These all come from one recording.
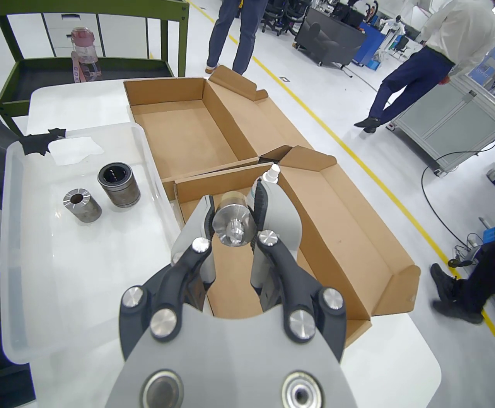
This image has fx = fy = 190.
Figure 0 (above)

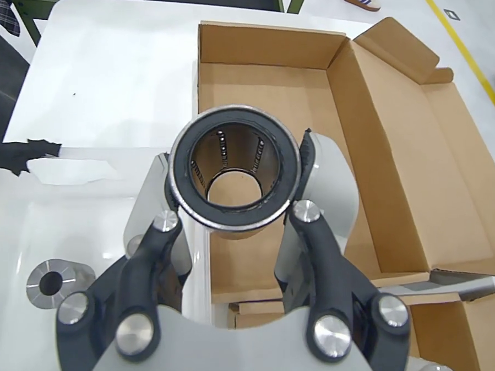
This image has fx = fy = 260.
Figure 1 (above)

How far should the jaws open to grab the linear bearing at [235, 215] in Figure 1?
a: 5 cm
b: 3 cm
a
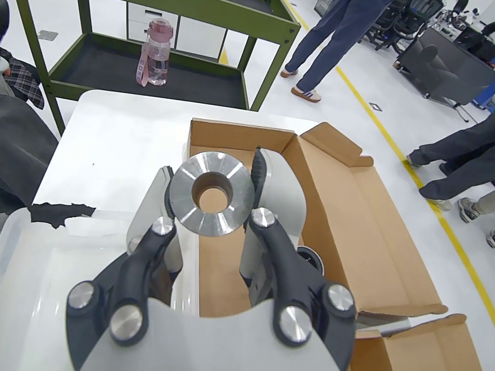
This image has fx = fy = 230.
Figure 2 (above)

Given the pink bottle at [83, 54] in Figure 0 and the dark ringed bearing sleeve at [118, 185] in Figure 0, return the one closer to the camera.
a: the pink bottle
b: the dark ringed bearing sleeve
b
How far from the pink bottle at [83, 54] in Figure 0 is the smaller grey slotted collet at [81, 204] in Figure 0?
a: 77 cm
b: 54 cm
a
